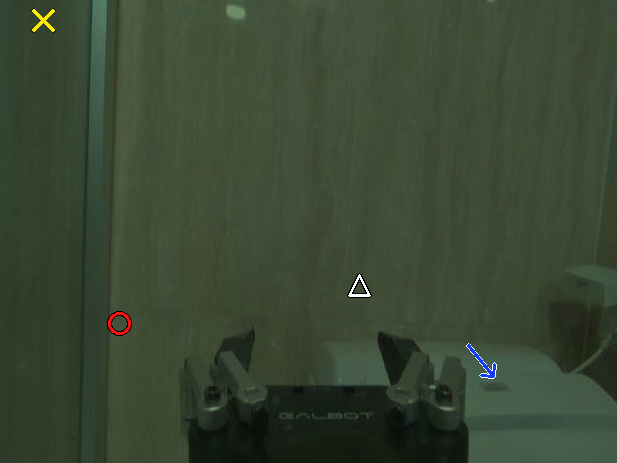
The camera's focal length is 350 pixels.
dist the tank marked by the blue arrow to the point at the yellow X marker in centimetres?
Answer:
It comes to 80.8 cm.
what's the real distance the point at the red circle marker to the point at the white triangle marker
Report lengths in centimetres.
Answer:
Just about 45.6 cm.
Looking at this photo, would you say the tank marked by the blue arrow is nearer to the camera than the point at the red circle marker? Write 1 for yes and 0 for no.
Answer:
1
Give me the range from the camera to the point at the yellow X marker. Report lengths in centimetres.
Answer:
I'd estimate 53.9 cm.
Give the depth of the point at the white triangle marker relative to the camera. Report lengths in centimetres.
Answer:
70.7 cm, roughly.
